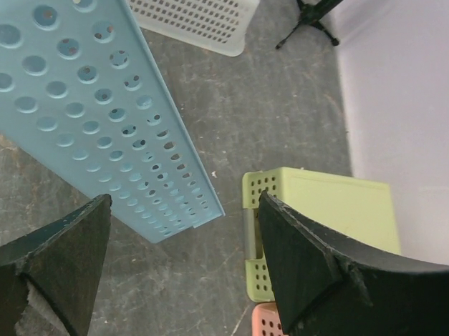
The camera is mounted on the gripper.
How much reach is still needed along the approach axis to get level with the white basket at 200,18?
43.1 centimetres
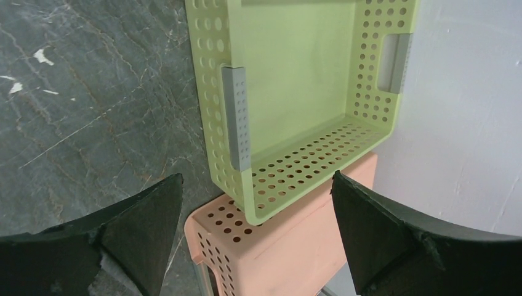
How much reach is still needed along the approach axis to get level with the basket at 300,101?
19.6 centimetres
